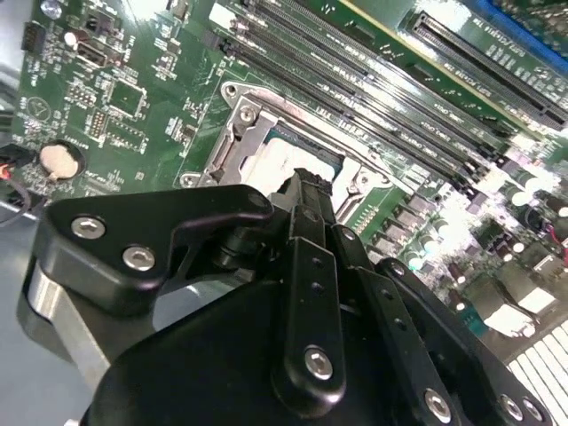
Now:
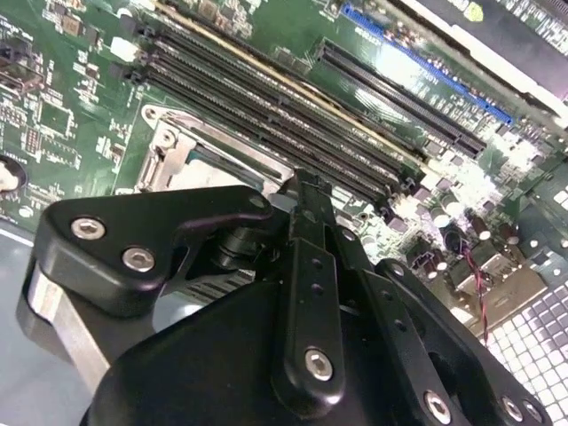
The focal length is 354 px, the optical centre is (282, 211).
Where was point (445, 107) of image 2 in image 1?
[530, 80]
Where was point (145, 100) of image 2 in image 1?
[225, 77]
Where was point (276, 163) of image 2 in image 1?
[354, 142]
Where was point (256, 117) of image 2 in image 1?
[340, 93]
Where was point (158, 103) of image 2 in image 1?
[239, 80]
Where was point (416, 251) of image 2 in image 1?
[490, 234]
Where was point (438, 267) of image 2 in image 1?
[515, 249]
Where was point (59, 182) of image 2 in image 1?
[120, 169]
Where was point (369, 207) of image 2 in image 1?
[445, 187]
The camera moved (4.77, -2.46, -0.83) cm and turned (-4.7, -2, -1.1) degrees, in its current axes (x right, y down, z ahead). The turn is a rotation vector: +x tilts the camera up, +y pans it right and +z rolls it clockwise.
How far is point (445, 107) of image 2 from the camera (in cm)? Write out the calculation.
Same point in image 1: (530, 80)
Lens distortion: small
Without the rotation = (530, 80) rotated by (4.7, 2, 1.1) degrees = (561, 47)
Parallax in x = 561 - 445 = 116 px
Pixels from centre = 561 - 282 = 279 px
Depth = (focal length * move right - pixels from centre * move ahead) / parallax = (354 * 4.77 - 279 * (-0.83)) / 116 = (1688.58 - (-231.57)) / 116 = 1920.15 / 116 = 16.6 cm
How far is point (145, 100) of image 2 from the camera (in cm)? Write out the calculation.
Same point in image 1: (225, 77)
Lens distortion: small
Without the rotation = (225, 77) rotated by (4.7, 2, 1.1) degrees = (239, 42)
Parallax in x = 239 - 145 = 94 px
Pixels from centre = 239 - 282 = -43 px
Depth = (focal length * move right - pixels from centre * move ahead) / parallax = (354 * 4.77 - (-43) * (-0.83)) / 94 = (1688.58 - 35.69) / 94 = 1652.89 / 94 = 17.6 cm
